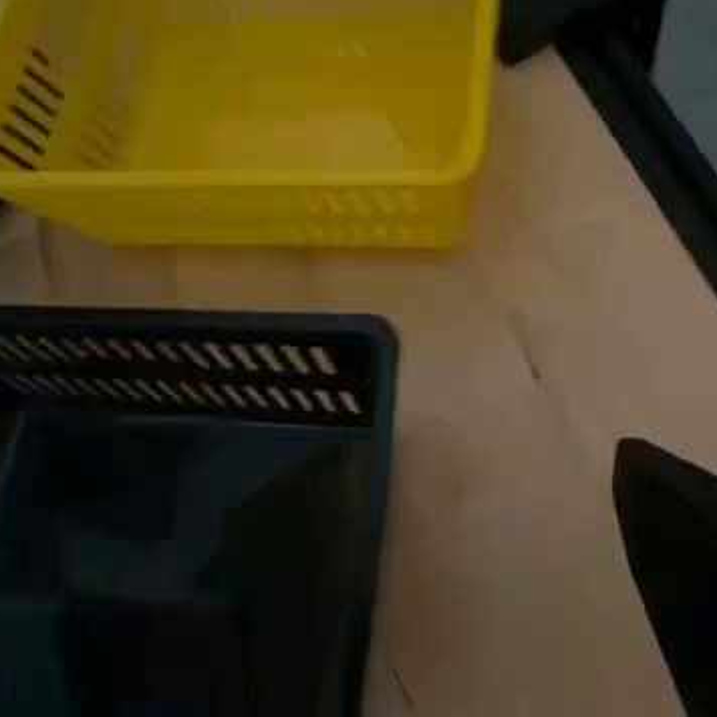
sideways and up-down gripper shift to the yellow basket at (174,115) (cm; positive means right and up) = (-10.9, +5.9)
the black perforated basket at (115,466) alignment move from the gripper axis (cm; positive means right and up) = (-11.3, -4.6)
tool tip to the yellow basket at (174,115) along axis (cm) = 16.0
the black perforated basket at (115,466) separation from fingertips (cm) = 14.8
